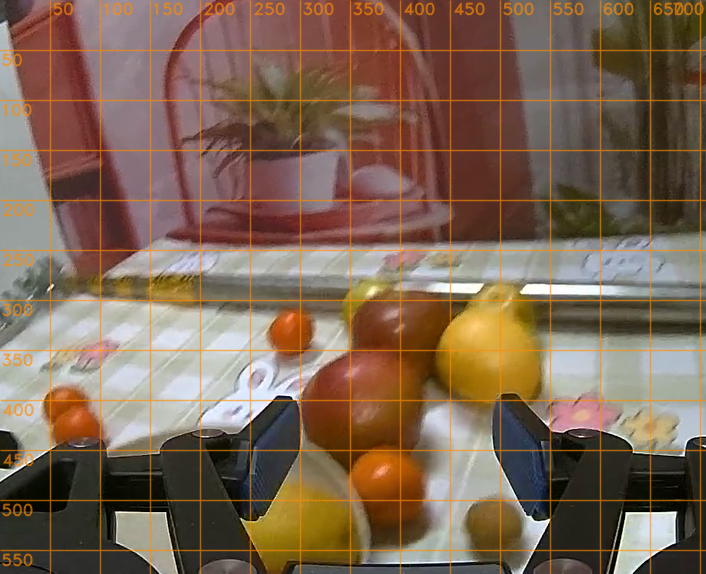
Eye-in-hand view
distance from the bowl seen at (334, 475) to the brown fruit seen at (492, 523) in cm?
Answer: 7.9
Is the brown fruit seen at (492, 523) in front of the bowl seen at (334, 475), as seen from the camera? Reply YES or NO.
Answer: YES
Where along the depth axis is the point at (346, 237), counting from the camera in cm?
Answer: 82.6
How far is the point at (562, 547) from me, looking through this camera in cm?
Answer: 6.0
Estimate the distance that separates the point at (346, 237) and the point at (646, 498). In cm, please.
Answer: 75.9
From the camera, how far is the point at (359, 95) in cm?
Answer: 72.4
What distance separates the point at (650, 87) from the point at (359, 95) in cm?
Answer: 37.5
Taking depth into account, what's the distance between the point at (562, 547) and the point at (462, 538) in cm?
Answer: 20.4
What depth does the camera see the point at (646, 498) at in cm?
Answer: 7.7
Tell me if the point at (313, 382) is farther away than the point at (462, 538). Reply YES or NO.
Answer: YES
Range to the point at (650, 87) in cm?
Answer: 59.3
